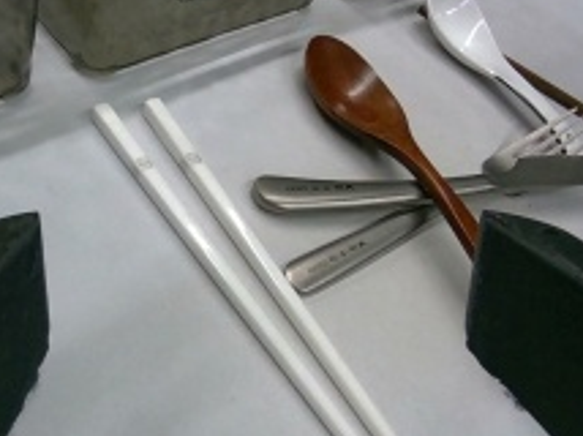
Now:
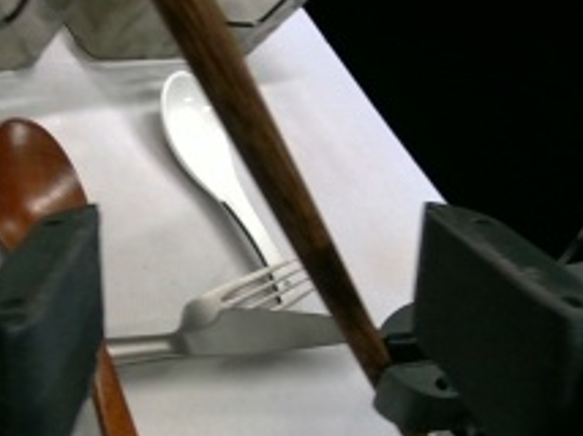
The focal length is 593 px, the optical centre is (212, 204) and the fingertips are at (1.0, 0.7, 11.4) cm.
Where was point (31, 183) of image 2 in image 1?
[341, 83]
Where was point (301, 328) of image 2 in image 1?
out of view
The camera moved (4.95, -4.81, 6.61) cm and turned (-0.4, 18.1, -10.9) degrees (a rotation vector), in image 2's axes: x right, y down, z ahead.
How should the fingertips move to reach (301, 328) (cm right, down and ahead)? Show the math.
In image 1: out of view, so can't triangulate
Depth by eye ≈ 25.8 cm
Right of the camera = (x - centre x) * depth / focal length = (301 - 212) * 25.8 / 593 = 3.9 cm
Down from the camera = (y - centre y) * depth / focal length = (328 - 204) * 25.8 / 593 = 5.4 cm
Offset = (right, down, depth) - fingertips = (3.9, 5.4, 25.8) - (1.0, 0.7, 11.4) = (2.9, 4.7, 14.4) cm
Between the fingers? no
